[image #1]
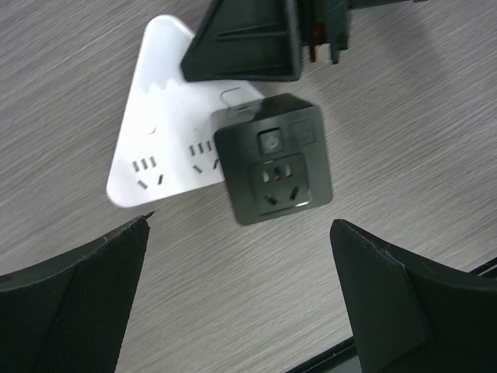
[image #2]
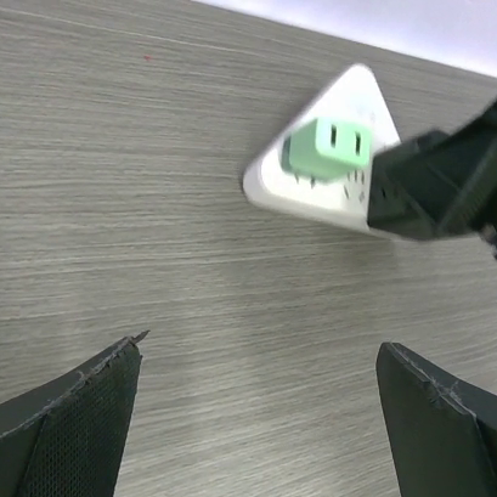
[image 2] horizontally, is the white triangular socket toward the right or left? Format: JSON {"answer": "right"}
